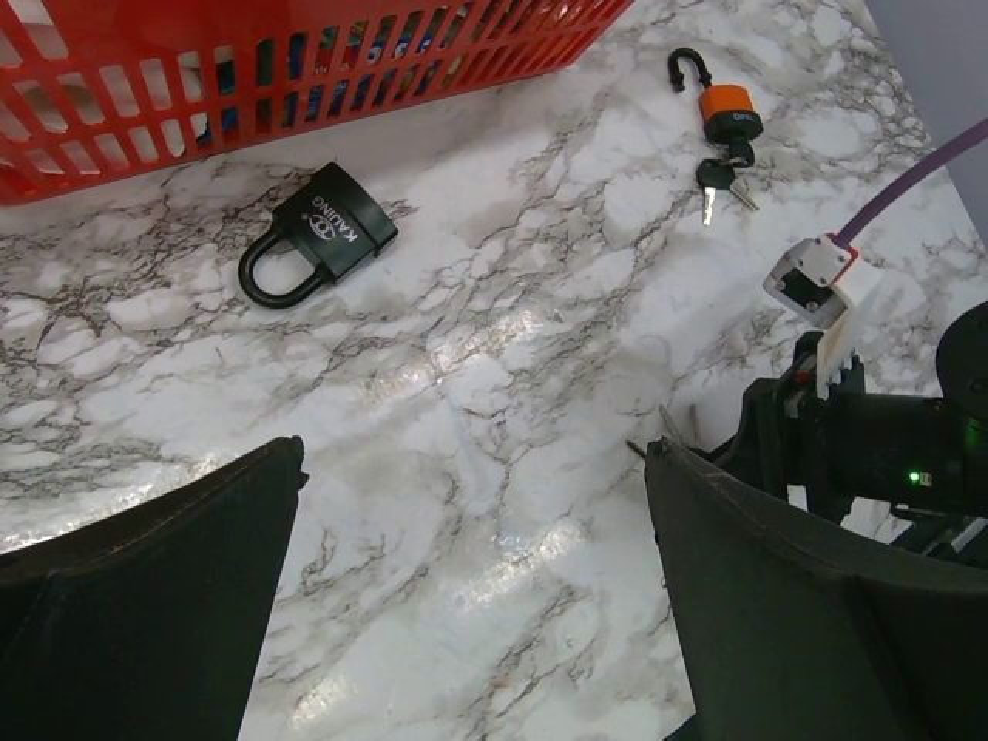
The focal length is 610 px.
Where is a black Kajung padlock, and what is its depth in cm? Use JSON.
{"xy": [331, 219], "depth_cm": 34.0}
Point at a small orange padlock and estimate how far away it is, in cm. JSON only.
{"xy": [732, 124], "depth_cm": 47.6}
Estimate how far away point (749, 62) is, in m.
0.53
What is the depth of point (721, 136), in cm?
48.4
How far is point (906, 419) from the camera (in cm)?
28.6
